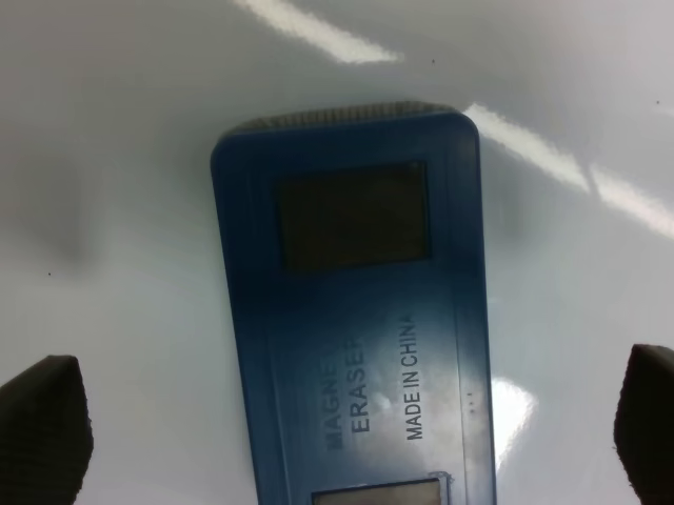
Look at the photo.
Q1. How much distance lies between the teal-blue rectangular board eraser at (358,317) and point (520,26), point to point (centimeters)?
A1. Somewhere around 7.3 centimeters.

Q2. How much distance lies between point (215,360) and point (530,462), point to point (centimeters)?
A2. Somewhere around 8.5 centimeters.

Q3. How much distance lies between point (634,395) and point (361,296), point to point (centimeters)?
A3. Somewhere around 5.2 centimeters.

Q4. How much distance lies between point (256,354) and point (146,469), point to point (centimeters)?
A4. Somewhere around 5.5 centimeters.

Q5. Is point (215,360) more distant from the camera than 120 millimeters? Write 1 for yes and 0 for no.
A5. 1

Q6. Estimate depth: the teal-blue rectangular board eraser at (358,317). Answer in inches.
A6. The depth is 5.1 inches.

